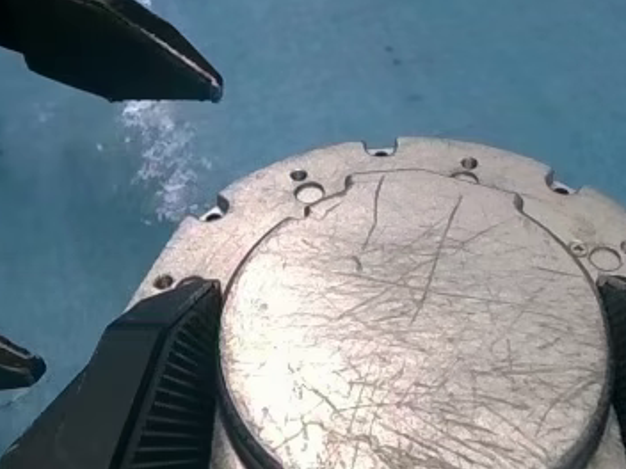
The lid @ (411, 375) sits 9.4 centimeters from the camera.
The camera depth at the surface at (2, 16) is 16.2 centimeters.
The z-distance from the camera to the surface at (534, 320) is 9.7 centimeters.
